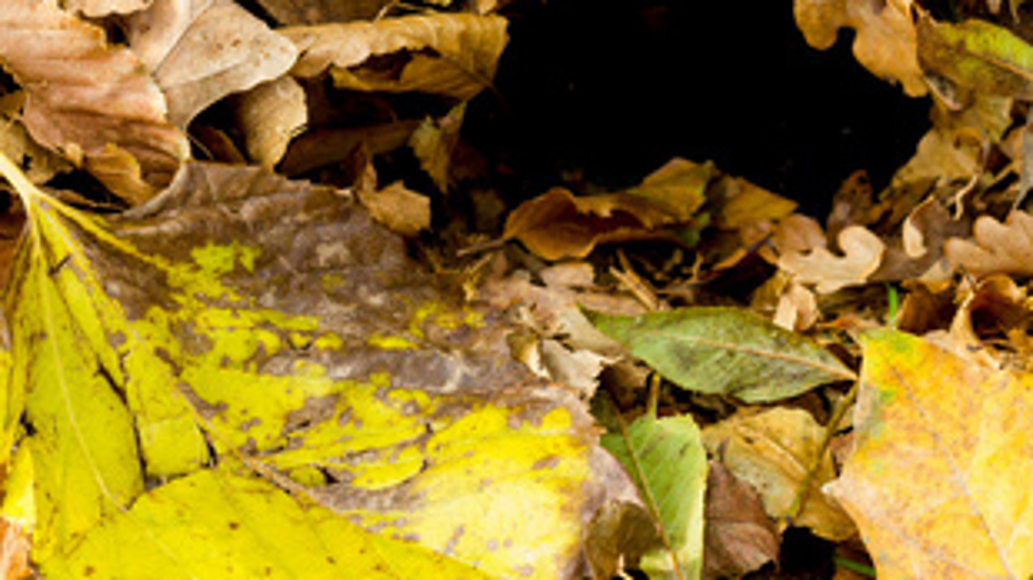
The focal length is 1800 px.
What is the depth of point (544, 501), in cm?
27.8
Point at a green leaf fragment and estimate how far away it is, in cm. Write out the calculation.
Pixel: (724, 351)
Endpoints: (591, 321), (851, 378)
Size in the image = √((851 − 591)² + (378 − 321)²) = 266 px
Real size ≈ 4.6 cm
Depth = focal length × real size ÷ size in the image = 1800 × 4.6 ÷ 266 = 31.1 cm
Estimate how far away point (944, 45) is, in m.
0.317
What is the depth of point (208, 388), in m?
0.293
